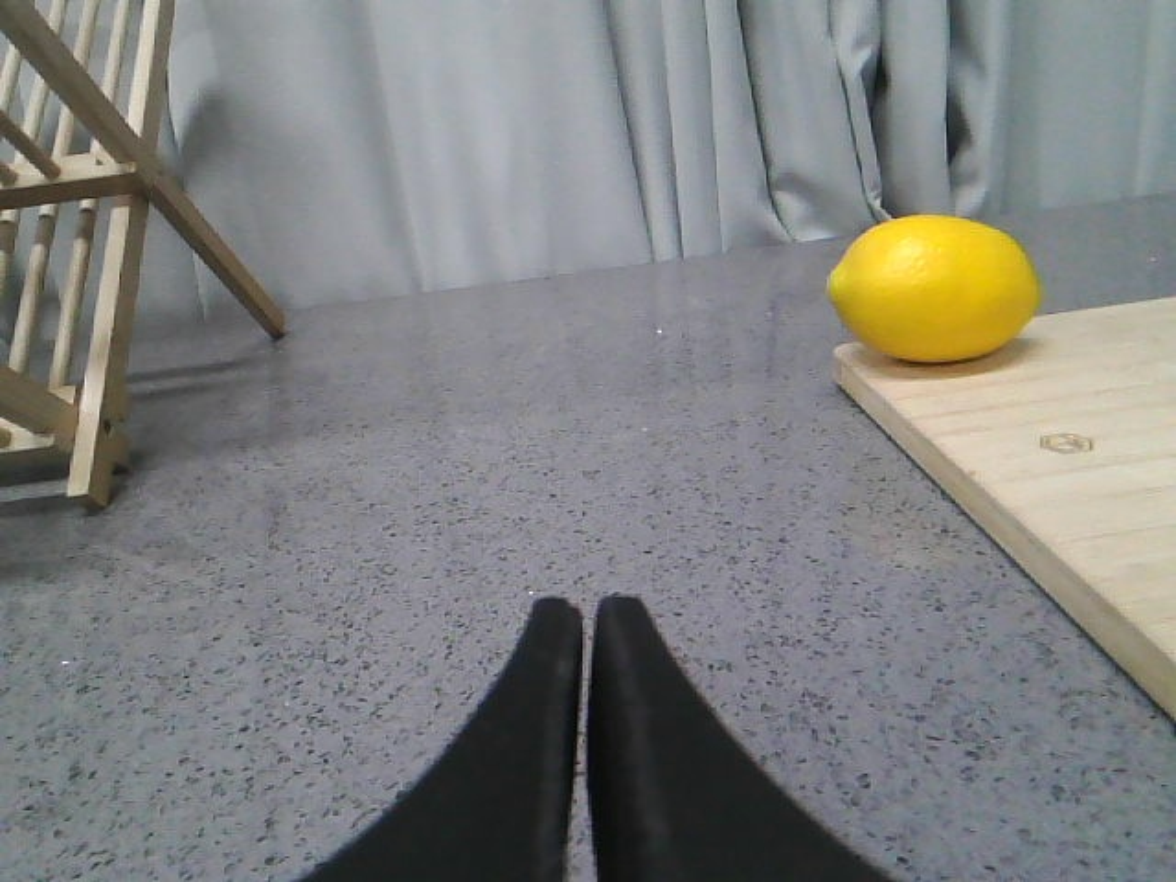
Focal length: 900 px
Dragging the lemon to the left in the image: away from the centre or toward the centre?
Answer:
Toward the centre.
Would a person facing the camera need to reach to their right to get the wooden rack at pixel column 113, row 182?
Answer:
Yes.
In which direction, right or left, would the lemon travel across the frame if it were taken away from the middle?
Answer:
Right.
